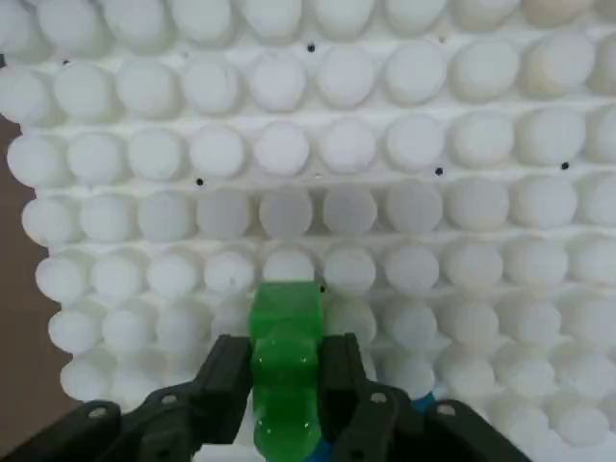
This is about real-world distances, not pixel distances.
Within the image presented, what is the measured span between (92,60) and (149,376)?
0.172m

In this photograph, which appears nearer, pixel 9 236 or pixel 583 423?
pixel 583 423

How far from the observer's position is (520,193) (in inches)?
7.00

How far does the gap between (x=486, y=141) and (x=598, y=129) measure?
0.051 metres

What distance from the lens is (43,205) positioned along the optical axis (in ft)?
0.625

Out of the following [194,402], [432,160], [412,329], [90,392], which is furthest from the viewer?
[90,392]

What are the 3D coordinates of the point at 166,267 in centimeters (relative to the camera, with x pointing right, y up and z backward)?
(-7.6, -1.7, -19.7)

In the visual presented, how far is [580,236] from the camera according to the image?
0.185 meters

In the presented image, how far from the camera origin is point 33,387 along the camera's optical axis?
257mm

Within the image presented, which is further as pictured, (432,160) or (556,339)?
(556,339)

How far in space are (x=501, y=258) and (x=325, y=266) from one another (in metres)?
0.088

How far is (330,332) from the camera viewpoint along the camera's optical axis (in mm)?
199

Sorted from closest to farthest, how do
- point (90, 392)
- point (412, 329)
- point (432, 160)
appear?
point (432, 160), point (412, 329), point (90, 392)

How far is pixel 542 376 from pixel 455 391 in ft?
0.152

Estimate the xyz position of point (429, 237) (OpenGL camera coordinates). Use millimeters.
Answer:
(62, -1, -193)

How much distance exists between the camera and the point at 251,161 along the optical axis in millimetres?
187

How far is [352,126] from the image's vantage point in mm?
174

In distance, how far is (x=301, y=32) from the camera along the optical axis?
0.174 meters

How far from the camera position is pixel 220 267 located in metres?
0.192

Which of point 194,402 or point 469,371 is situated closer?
point 194,402

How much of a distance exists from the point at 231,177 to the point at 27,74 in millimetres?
107

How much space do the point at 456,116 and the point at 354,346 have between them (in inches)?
4.68

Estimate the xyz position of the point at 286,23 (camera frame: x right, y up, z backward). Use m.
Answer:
(-0.011, 0.094, -0.165)
